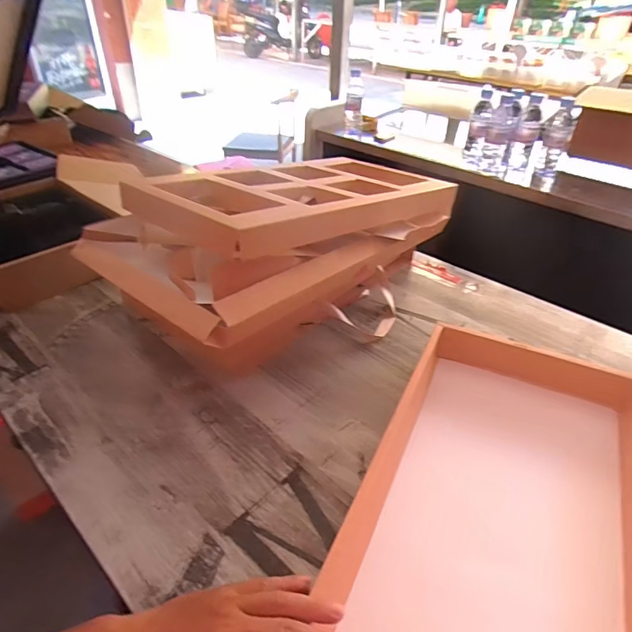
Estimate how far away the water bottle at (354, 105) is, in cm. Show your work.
Opposite edges: (357, 69), (351, 133)
Physical size: about 20.1 cm
Size in pixels = sqrt((357 - 351)^2 + (133 - 69)^2) = 64 px
Focal length: about 450 px
Distance = focal length * physical size / size in pixels = 450 * 20.1 / 64 = 141.3 cm
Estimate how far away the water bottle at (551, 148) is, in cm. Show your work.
Opposite edges: (568, 98), (539, 187)
Physical size: about 23.9 cm
Size in pixels = sqrt((568 - 539)^2 + (187 - 98)^2) = 94 px
Distance = focal length * physical size / size in pixels = 450 * 23.9 / 94 = 114.4 cm
